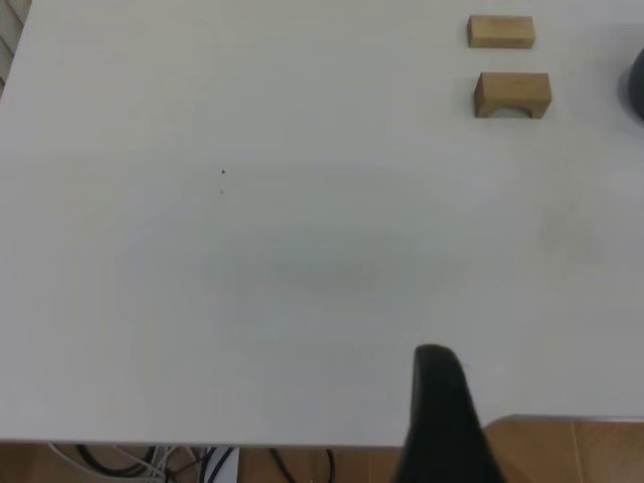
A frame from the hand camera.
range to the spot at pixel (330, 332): 49 centimetres
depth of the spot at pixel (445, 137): 57 centimetres
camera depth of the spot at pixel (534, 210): 53 centimetres
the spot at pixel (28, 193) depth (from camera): 54 centimetres
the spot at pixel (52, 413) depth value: 46 centimetres
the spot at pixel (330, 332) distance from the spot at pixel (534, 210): 21 centimetres
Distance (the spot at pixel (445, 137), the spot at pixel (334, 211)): 13 centimetres
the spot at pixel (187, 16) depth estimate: 63 centimetres
